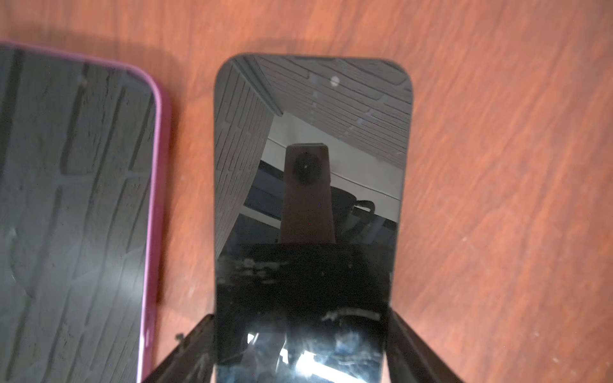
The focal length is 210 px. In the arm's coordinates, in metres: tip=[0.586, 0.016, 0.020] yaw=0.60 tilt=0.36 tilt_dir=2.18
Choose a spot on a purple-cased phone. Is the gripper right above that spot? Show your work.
Purple-cased phone: pixel (76, 199)
Where the gripper would land: (302, 318)
Gap right in the picture ≈ -0.097 m
Gap up in the picture ≈ 0.051 m
Picture right, in the arm's axes = (cos(yaw), sin(yaw)) = (cos(0.60), sin(0.60)) = (0.825, 0.565)
Picture up, in the arm's axes = (-sin(yaw), cos(yaw)) = (-0.565, 0.825)
Move = gap right × picture right + gap up × picture up = -0.097 × (0.825, 0.565) + 0.051 × (-0.565, 0.825) = (-0.109, -0.013) m
Goal = tip + move = (0.586, 0.016) + (-0.109, -0.013) = (0.477, 0.003) m
Distance to move = √((-0.109)² + (-0.013)²) = 0.110 m
Lined up (within 0.02 m)? 0.110 ≥ 0.02, so no
